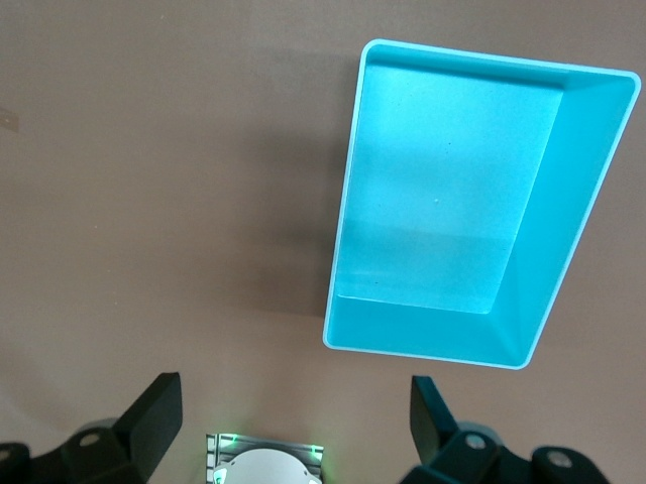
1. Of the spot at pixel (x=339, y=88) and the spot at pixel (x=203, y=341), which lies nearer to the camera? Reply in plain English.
The spot at pixel (x=339, y=88) is in front.
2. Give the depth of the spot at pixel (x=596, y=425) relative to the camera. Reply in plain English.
Somewhere near 0.617 m.
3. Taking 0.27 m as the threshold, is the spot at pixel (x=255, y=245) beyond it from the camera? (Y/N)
Y
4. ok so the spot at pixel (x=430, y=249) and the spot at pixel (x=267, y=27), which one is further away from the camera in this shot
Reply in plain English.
The spot at pixel (x=430, y=249) is further.
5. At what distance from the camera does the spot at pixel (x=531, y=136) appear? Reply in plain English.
0.452 m from the camera.
